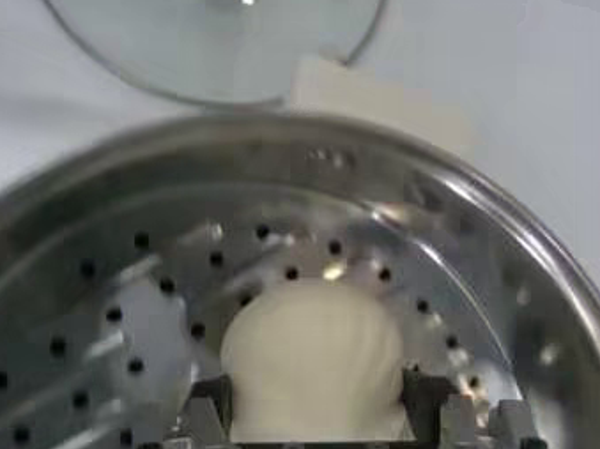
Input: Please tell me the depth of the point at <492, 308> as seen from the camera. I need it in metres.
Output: About 0.258 m.
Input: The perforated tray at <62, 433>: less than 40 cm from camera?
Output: yes
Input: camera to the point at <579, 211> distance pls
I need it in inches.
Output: Roughly 19.8 in from the viewpoint.
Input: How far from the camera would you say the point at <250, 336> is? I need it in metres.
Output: The point at <250, 336> sits about 0.226 m away.
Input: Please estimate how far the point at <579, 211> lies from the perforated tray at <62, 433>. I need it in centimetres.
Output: ~44.5 cm
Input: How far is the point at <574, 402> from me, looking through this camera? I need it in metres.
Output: Looks like 0.229 m.
